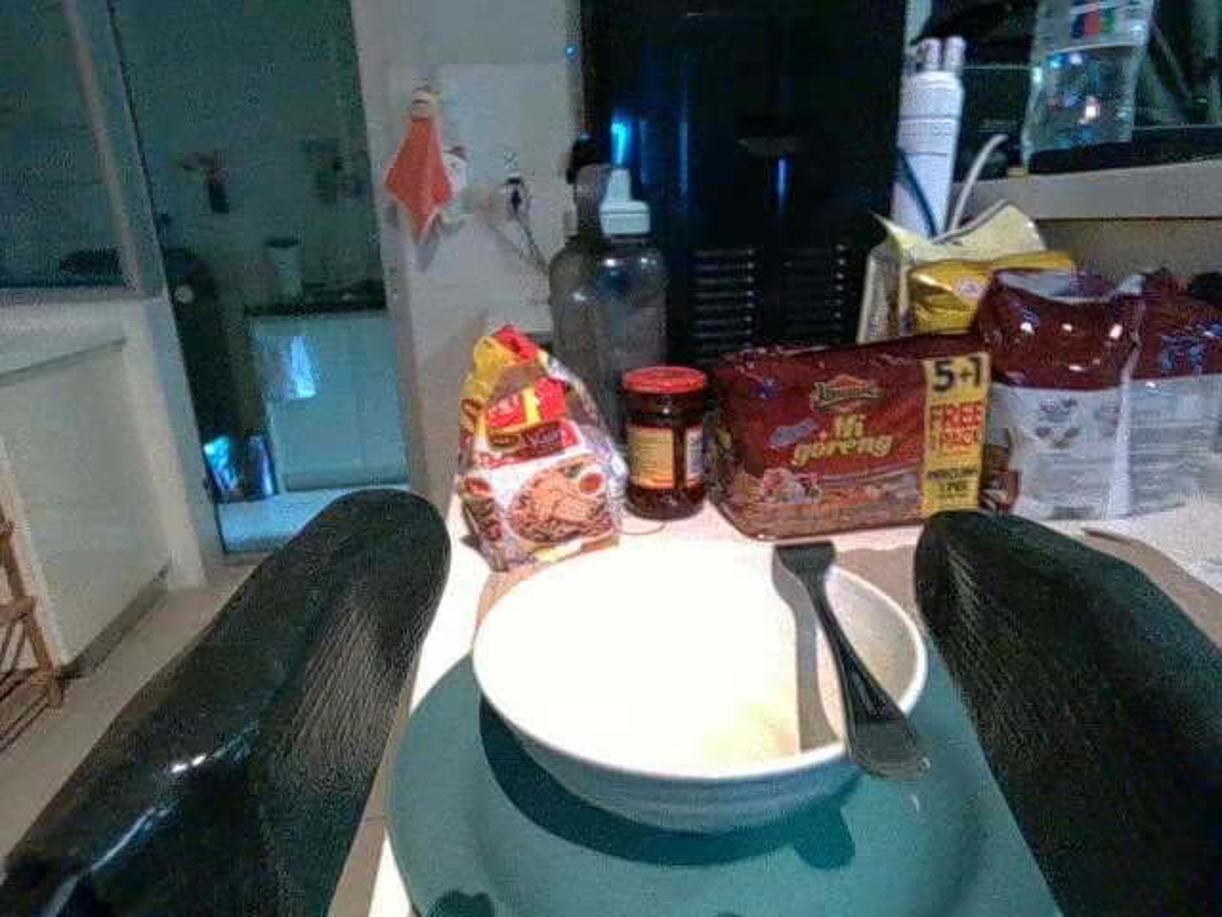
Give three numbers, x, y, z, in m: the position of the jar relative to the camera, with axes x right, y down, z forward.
0.033, -0.046, 0.571
